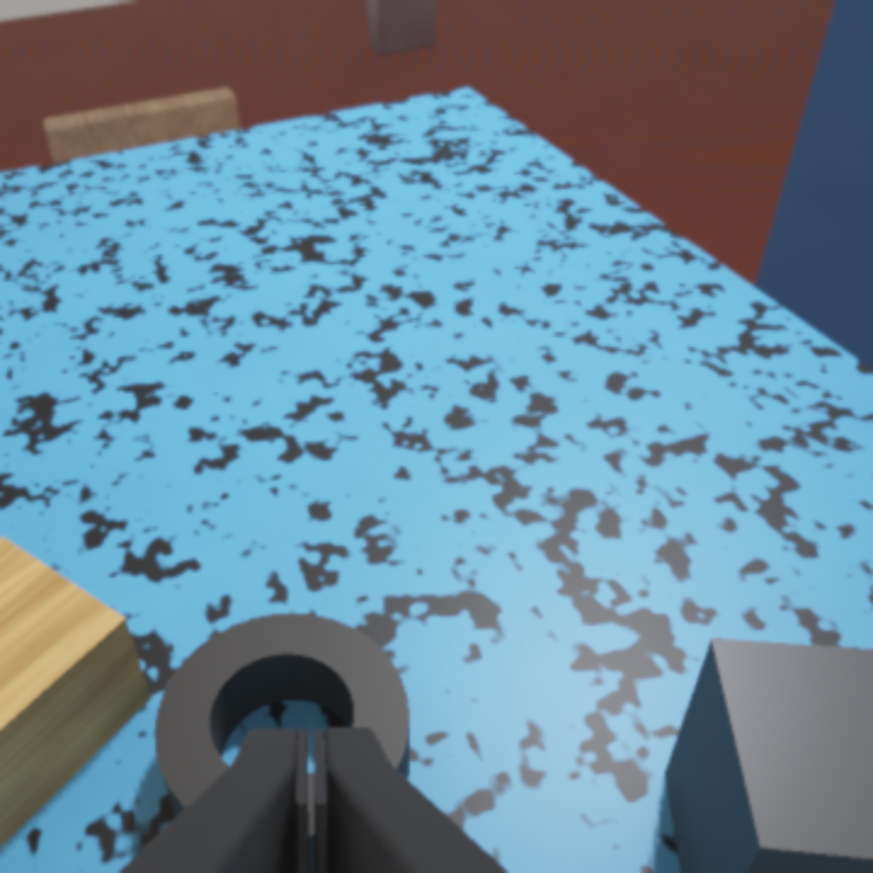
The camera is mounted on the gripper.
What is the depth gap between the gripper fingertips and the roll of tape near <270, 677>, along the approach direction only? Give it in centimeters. About 4.7 centimeters
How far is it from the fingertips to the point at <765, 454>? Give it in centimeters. About 18.8 centimeters
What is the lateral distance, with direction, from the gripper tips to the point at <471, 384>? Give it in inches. Right: 2.3 inches
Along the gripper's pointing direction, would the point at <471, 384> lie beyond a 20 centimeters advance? No
